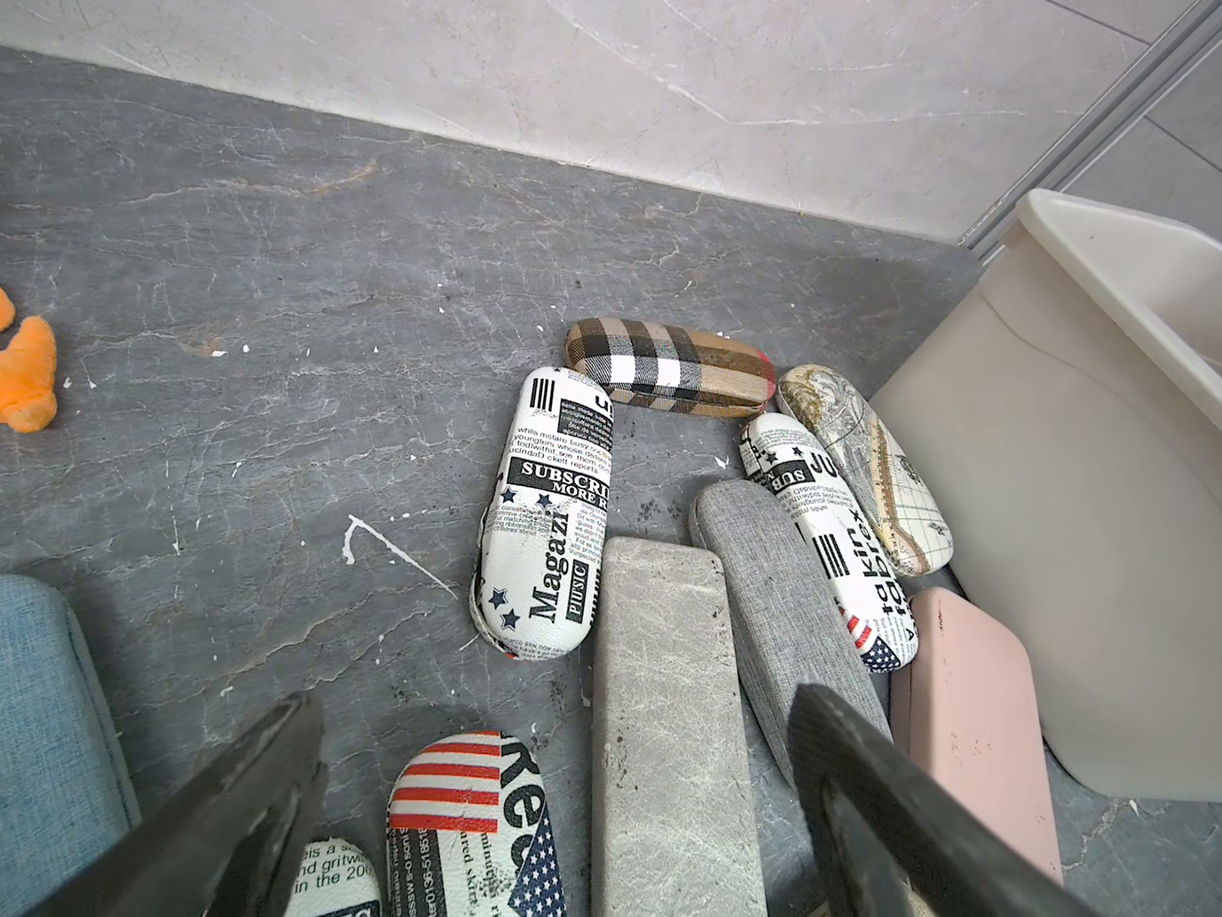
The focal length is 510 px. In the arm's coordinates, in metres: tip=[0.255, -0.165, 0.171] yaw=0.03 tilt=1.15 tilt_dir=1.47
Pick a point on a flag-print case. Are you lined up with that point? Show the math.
Flag-print case: pixel (463, 794)
Going straight down, the gripper lands at: (469, 798)
Gap right in the picture ≈ -0.002 m
Gap up in the picture ≈ 0.001 m
Picture right, in the arm's axes = (cos(yaw), sin(yaw)) = (cos(0.03), sin(0.03)) = (1.000, 0.030)
Picture up, in the arm's axes = (-sin(yaw), cos(yaw)) = (-0.030, 1.000)
Move = gap right · picture right + gap up · picture up = -0.002 · (1.000, 0.030) + 0.001 · (-0.030, 1.000) = (-0.002, 0.001) m
New position = tip + move = (0.255, -0.165) + (-0.002, 0.001) = (0.253, -0.164) m
Distance to move = √((-0.002)² + 0.001²) = 0.002 m
Lined up (within 0.02 m)? 0.002 < 0.02, so yes
